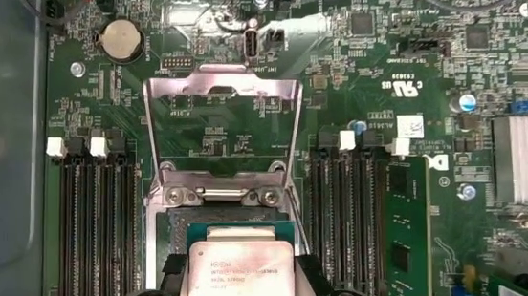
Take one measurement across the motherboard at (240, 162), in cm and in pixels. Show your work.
Actual size ≈ 22.2 cm
Opposite edges: (48, 159), (519, 167)
Apparent size = sqrt((519 - 48)^2 + (167 - 159)^2) = 471 px
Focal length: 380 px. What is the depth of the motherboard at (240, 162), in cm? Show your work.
Depth = focal length * actual size / apparent size = 380 * 22.2 / 471 = 17.9 cm
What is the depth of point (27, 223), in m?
0.180
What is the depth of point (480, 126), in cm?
18.8
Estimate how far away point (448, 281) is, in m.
0.184
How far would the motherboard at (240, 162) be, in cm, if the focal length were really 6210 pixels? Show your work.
Depth = focal length * actual size / apparent size = 6210 * 22.2 / 471 = 292.7 cm
